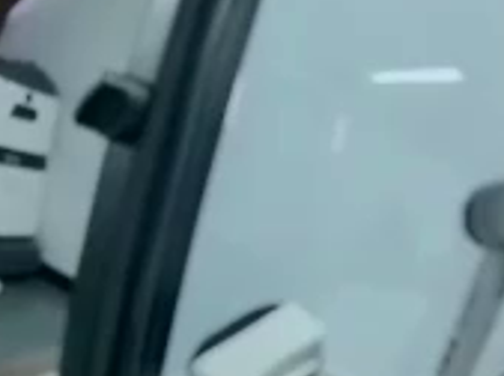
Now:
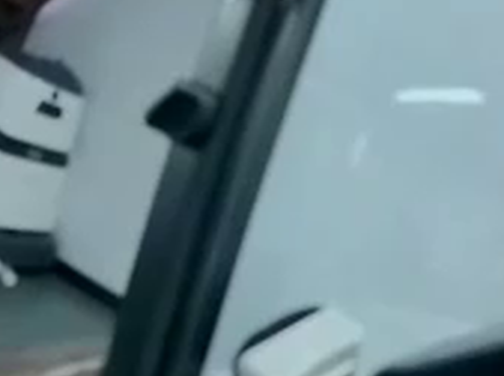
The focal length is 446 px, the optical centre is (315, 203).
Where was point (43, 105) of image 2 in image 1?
[17, 109]
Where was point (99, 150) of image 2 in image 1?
[76, 150]
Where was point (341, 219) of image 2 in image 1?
[302, 209]
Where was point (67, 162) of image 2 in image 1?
[44, 165]
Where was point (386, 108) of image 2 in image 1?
[344, 90]
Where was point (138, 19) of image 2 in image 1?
[109, 15]
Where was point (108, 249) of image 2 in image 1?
hidden
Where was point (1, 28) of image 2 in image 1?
out of view
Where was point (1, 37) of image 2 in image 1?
out of view
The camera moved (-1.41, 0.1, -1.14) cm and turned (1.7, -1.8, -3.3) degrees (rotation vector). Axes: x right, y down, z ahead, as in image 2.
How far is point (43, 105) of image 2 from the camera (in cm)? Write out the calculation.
In image 1: (17, 109)
Lens distortion: too large to triangulate
Estimated depth ≈ 206.8 cm
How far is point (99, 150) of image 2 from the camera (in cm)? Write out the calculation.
In image 1: (76, 150)
Lens distortion: too large to triangulate
Estimated depth ≈ 223.9 cm
